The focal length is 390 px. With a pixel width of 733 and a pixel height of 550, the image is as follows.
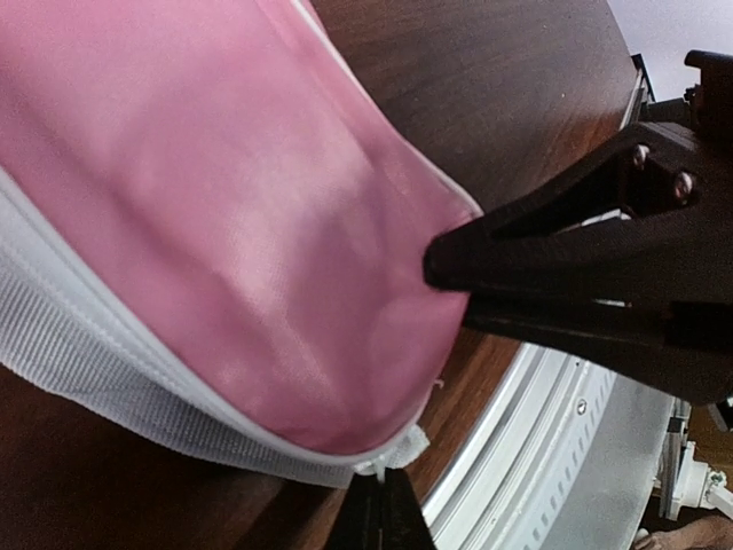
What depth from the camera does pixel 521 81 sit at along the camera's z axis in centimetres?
18.0

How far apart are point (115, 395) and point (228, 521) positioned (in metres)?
0.045

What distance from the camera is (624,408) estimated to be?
28.7cm

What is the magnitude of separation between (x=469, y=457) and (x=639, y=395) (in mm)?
303

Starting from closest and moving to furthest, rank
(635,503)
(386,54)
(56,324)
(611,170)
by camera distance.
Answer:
(56,324)
(611,170)
(386,54)
(635,503)

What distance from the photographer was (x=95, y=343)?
0.068 metres

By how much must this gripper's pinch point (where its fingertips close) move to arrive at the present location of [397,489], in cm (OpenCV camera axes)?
(0.4, -0.7, -1.4)

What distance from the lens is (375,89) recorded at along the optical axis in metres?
0.116

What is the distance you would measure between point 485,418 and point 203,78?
0.157m

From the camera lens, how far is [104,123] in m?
0.065

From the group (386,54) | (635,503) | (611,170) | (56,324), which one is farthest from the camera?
(635,503)

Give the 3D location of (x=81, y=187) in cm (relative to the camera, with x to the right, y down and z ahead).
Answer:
(-6.1, -2.1, 6.3)

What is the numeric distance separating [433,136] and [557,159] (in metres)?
0.111

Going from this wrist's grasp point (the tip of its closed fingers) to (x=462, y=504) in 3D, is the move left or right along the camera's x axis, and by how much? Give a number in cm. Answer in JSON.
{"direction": "right", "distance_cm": 3.5}

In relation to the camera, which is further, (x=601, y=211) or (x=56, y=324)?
(x=601, y=211)

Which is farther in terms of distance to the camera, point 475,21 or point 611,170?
point 475,21

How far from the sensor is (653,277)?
61 millimetres

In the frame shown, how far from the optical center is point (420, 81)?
5.11 inches

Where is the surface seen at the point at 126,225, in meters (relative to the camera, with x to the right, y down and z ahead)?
(-0.053, -0.013, 0.069)

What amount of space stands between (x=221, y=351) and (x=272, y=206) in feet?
0.120

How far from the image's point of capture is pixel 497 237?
8.8cm

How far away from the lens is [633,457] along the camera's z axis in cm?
33.4

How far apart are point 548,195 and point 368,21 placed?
0.290 feet

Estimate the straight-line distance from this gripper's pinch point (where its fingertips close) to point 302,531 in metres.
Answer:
0.031

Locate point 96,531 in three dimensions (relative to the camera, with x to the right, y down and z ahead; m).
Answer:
(-0.066, 0.058, 0.062)

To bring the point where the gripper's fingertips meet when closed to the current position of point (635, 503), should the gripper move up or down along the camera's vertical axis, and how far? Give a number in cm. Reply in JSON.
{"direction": "down", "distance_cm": 23.3}
